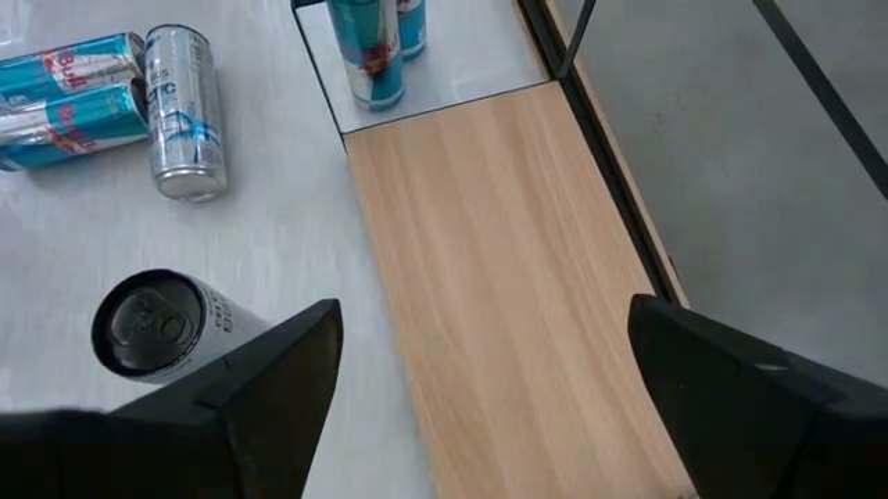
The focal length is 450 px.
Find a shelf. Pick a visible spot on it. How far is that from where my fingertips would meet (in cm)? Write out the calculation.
Where the fingertips would meet: at (484, 325), depth ~ 10.9 cm
Shelf: at (514, 277), depth ~ 34.2 cm
Forward = object depth - fingertip depth = 34.2 - 10.9 = 23.3 cm
Right of the fingertips ~ 4.5 cm
Down from the fingertips ~ 0.4 cm
Total distance = sqrt(forward**2 + right**2 + down**2) = sqrt(23.3**2 + 4.5**2 + 0.4**2) = 23.7 cm
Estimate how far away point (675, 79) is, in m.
1.468
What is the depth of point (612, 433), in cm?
30.7
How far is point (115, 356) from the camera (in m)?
0.221
